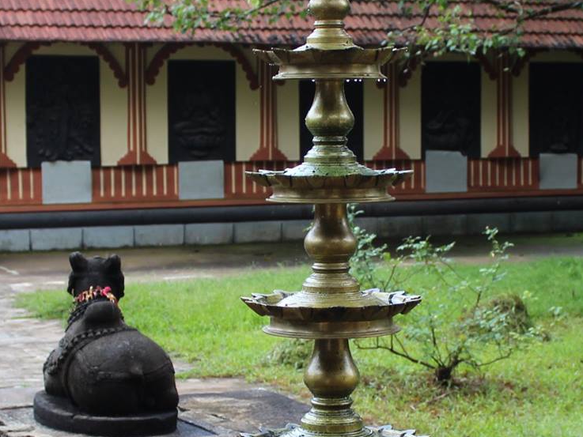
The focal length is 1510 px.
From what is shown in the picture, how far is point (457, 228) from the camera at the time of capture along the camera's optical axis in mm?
20456

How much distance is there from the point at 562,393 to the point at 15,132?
11253 millimetres

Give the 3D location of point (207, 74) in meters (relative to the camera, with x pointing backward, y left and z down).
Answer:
(-19.50, 1.07, -1.84)

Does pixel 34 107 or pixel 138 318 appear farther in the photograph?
pixel 34 107

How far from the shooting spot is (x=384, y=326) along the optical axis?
3.06 m

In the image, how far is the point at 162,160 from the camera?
19261 millimetres

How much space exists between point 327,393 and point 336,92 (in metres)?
0.61

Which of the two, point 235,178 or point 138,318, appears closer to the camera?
point 138,318

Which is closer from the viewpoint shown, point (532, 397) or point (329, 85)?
point (329, 85)

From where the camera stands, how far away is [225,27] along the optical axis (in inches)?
623

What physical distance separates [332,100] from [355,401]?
5.49m

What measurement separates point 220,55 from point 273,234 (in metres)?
2.41

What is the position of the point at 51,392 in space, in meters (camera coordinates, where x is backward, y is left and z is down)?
(-5.29, 0.84, 0.61)

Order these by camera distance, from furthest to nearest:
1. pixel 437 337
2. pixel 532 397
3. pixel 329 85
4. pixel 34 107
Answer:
pixel 34 107
pixel 437 337
pixel 532 397
pixel 329 85

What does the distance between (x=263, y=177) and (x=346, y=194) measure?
0.18 meters

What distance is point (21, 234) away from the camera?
60.5 feet

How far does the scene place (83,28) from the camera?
17863 mm

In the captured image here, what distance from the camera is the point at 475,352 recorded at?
10020 mm

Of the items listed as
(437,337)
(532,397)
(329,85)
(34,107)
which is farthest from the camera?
(34,107)

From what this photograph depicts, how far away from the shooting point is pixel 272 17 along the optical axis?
17.9 metres

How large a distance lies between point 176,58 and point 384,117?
2890 mm

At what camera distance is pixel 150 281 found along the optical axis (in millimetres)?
14917

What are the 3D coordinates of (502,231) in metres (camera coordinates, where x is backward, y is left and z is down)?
(-20.55, -2.87, 0.17)
